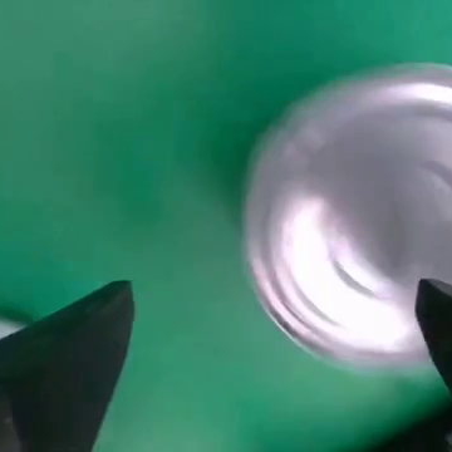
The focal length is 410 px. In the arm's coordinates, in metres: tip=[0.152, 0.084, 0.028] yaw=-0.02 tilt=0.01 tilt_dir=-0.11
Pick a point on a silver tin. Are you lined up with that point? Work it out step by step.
Silver tin: at (402, 192)
Where the gripper would land: (270, 241)
Error right in the picture ~ 0.046 m
Error up in the picture ~ 0.018 m
Picture right, in the arm's axes = (cos(yaw), sin(yaw)) = (cos(-0.02), sin(-0.02)) = (1.000, -0.020)
Picture up, in the arm's axes = (-sin(yaw), cos(yaw)) = (0.020, 1.000)
Move = error right * picture right + error up * picture up = 0.046 * (1.000, -0.020) + 0.018 * (0.020, 1.000) = (0.046, 0.017) m
Target = tip + move = (0.152, 0.084) + (0.046, 0.017) = (0.198, 0.101) m
Length of the move = sqrt(0.046**2 + 0.017**2) = 0.049 m
Lined up (within 0.02 m)? 0.049 >= 0.02, so no
